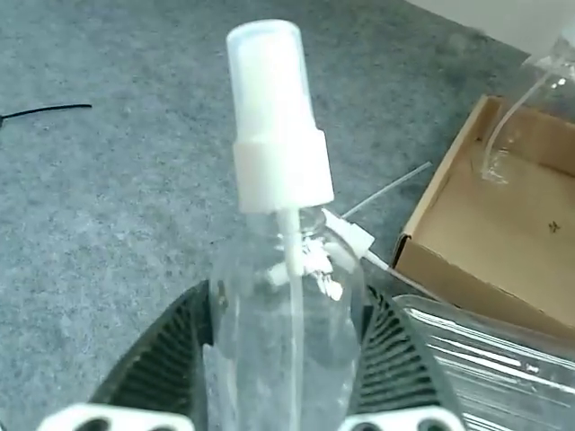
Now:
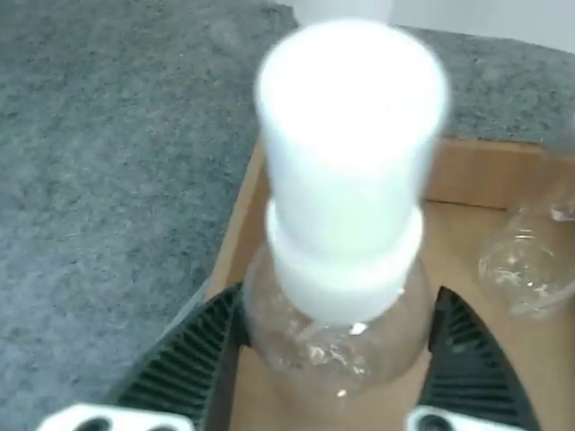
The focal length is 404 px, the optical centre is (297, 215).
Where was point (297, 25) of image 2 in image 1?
[497, 52]
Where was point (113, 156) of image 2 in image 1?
[367, 93]
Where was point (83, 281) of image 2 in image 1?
[345, 149]
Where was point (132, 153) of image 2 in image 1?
[378, 95]
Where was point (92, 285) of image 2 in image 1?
[351, 152]
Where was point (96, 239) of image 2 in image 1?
[354, 131]
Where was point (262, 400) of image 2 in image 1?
[443, 230]
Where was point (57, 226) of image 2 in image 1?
[331, 119]
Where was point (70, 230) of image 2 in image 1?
[339, 123]
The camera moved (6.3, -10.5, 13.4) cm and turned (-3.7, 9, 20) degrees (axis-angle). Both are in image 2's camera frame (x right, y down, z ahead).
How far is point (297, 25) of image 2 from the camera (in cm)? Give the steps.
Match in image 1: (497, 52)
Lens distortion: small
Corrected for the turn = (497, 52) rotated by (3.7, -9, -20) degrees = (360, -17)
Parallax in x = 360 − 297 = 63 px
Pixels from centre = 360 − 297 = 63 px
Depth = (focal length × move right − pixels from centre × move ahead) ÷ parallax = (404 × 6.3 − 63 × 13.4) ÷ 63 = (2545.2 − 844.2) ÷ 63 = 1701 ÷ 63 = 27.0 cm
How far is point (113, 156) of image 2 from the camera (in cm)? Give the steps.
Match in image 1: (367, 93)
Lens distortion: small
Corrected for the turn = (367, 93) rotated by (3.7, -9, -20) degrees = (254, 59)
Parallax in x = 254 − 113 = 141 px
Pixels from centre = 254 − 297 = -43 px
Depth = (focal length × move right − pixels from centre × move ahead) ÷ parallax = (404 × 6.3 − (-43) × 13.4) ÷ 141 = (2545.2 − (-576.2)) ÷ 141 = 3121.4 ÷ 141 = 22.1 cm
